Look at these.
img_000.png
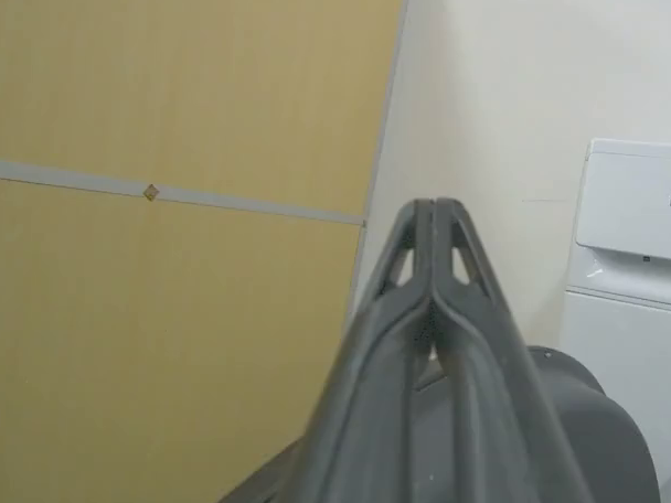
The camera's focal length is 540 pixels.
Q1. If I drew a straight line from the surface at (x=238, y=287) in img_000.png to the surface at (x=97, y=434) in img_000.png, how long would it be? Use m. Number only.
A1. 0.277

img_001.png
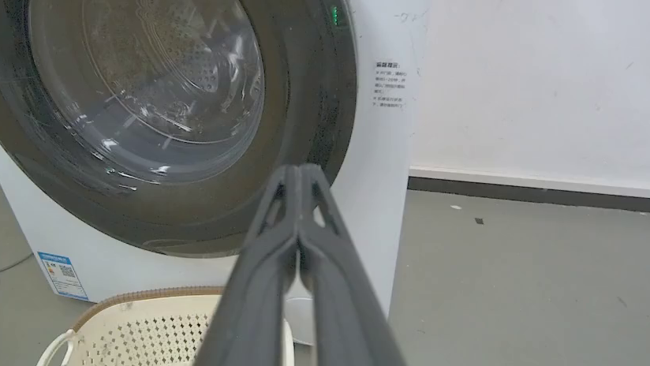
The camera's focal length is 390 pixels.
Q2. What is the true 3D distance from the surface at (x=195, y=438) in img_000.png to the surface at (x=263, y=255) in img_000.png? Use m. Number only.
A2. 0.297

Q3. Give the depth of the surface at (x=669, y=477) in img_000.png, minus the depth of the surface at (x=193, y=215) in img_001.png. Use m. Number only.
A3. -0.102

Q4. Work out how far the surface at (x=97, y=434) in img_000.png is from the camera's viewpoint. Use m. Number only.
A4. 0.776

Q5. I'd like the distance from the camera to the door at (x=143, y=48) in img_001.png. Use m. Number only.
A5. 0.453

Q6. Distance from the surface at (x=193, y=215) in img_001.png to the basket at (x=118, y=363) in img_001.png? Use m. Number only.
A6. 0.294

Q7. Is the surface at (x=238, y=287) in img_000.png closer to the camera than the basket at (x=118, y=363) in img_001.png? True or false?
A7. false

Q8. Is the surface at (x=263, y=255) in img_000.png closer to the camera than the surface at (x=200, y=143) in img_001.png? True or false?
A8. false

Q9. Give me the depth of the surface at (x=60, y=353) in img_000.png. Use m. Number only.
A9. 0.713

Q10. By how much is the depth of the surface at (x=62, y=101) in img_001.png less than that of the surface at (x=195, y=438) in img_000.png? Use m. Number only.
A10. 0.438

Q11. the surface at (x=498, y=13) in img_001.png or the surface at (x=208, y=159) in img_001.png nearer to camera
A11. surface at (x=208, y=159) in img_001.png

